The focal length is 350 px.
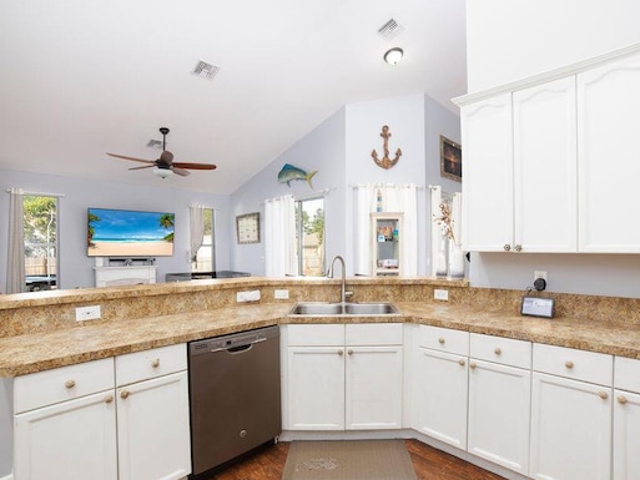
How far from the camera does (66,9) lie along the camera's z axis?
3176mm

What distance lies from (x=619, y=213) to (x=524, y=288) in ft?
2.42

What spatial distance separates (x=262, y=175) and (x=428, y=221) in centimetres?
360

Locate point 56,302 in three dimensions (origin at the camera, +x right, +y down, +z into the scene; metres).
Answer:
(-1.44, 0.34, 2.01)

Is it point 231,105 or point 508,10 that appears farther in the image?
point 231,105

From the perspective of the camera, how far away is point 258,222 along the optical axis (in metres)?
7.18

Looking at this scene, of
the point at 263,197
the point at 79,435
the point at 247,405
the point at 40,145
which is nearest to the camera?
the point at 79,435

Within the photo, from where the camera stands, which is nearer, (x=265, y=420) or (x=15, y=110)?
(x=265, y=420)

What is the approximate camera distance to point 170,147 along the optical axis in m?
5.69

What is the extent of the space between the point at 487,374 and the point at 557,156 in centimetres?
131

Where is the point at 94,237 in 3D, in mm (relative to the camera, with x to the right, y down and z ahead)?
(-4088, -45, 6630)

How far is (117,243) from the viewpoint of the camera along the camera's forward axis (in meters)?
6.85

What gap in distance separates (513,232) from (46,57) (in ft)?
15.1

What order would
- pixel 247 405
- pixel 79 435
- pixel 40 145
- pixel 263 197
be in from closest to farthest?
pixel 79 435 < pixel 247 405 < pixel 40 145 < pixel 263 197

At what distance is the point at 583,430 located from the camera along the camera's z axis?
1.60 meters

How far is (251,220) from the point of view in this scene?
7.42m

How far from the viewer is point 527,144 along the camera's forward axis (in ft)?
6.70

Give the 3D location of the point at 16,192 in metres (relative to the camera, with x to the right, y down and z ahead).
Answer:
(-4.91, -0.77, 5.99)

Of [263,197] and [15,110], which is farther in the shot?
[263,197]

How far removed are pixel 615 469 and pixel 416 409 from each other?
1019mm

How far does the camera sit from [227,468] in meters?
2.13

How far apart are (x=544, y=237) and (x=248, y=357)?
188cm

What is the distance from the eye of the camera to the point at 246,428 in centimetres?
211
